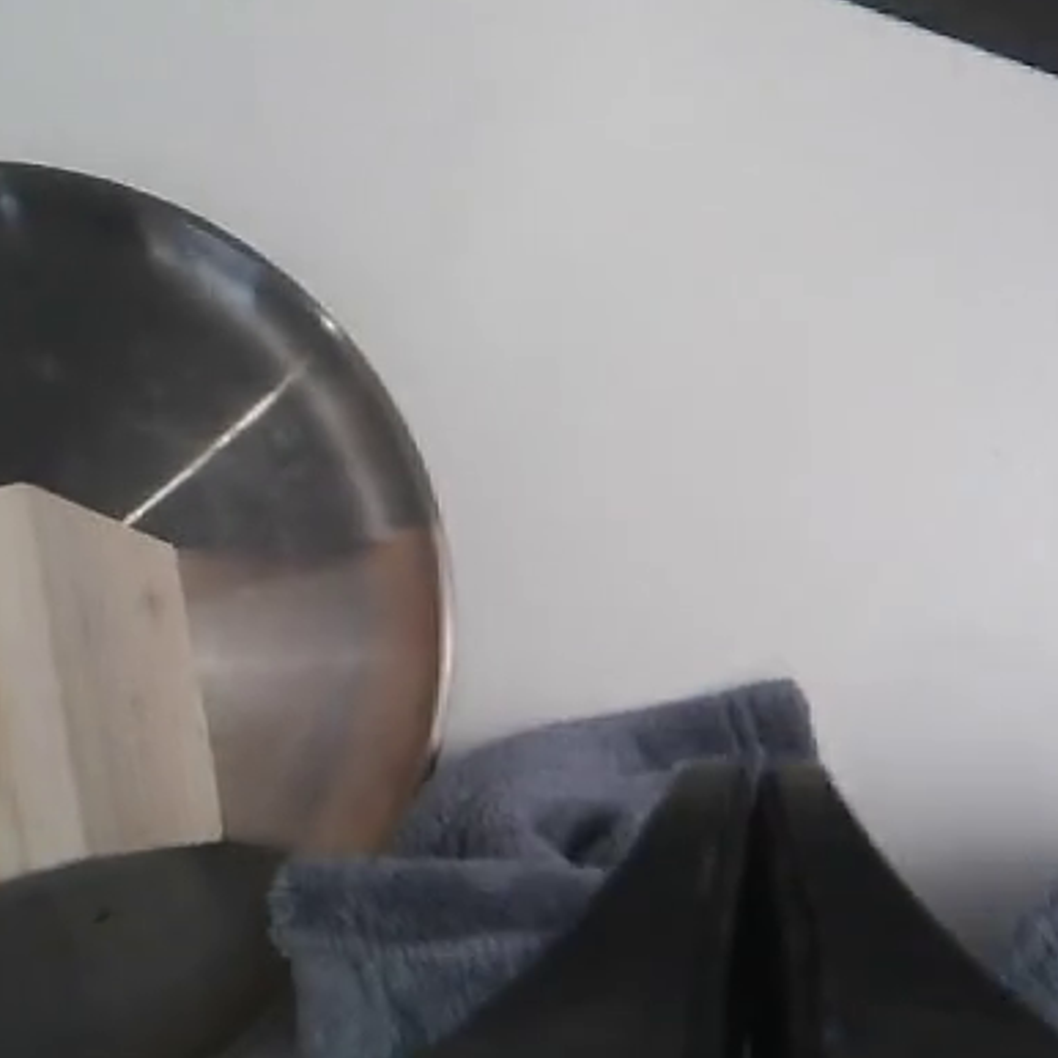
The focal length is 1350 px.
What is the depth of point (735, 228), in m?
0.38
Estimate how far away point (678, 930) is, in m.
0.09
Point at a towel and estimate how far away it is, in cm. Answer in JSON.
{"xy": [398, 941], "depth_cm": 28.2}
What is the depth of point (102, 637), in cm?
30.4
